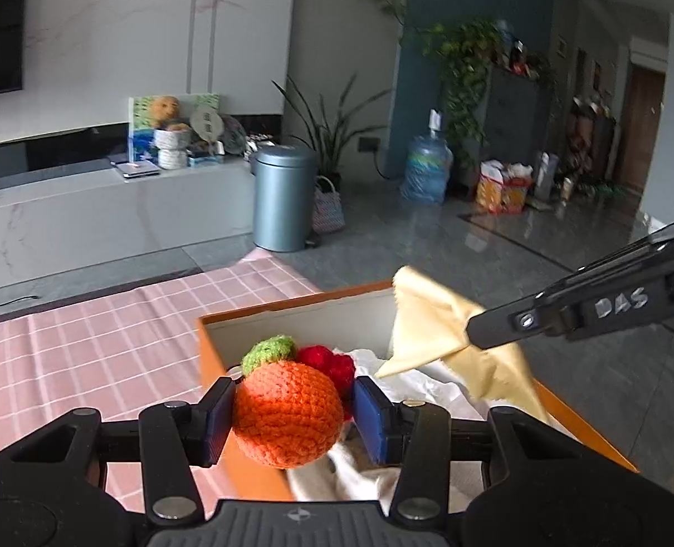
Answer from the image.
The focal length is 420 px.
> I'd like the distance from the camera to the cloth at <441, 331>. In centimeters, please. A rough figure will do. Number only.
21
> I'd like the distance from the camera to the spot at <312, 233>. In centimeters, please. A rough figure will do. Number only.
175
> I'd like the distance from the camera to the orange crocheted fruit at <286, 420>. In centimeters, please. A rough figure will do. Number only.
12
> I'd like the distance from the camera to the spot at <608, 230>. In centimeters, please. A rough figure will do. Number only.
274
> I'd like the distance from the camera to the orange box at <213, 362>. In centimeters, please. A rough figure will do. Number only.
28
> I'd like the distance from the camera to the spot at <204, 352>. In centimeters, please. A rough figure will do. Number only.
30
